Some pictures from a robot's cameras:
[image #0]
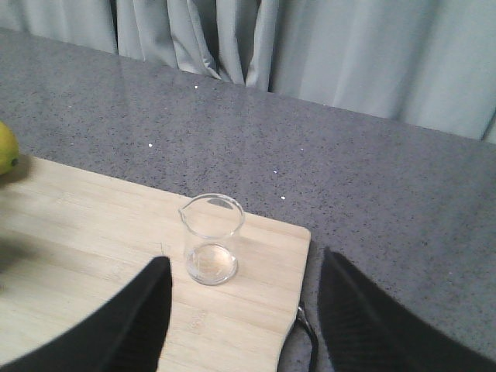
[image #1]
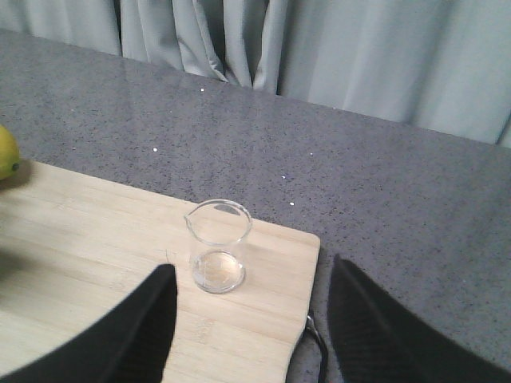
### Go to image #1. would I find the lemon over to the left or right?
left

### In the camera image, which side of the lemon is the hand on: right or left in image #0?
right

